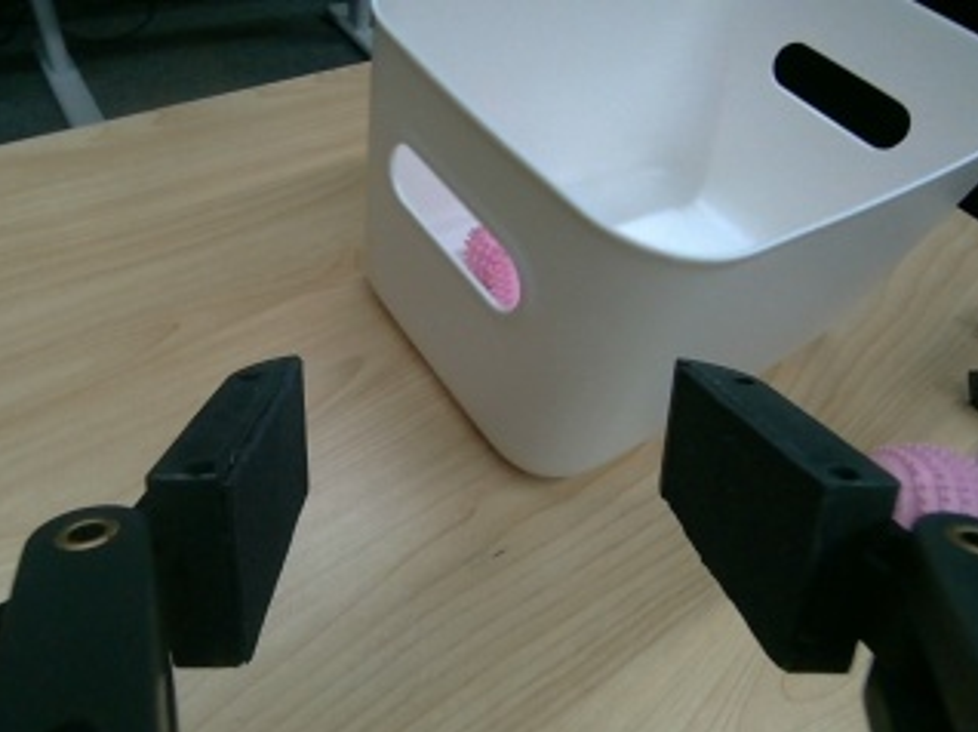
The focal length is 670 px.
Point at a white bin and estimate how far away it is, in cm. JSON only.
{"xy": [592, 127], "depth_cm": 40.0}
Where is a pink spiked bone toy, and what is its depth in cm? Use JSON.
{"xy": [976, 484], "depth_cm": 26.2}
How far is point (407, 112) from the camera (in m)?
0.243
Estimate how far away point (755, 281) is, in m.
0.209
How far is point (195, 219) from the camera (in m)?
0.372
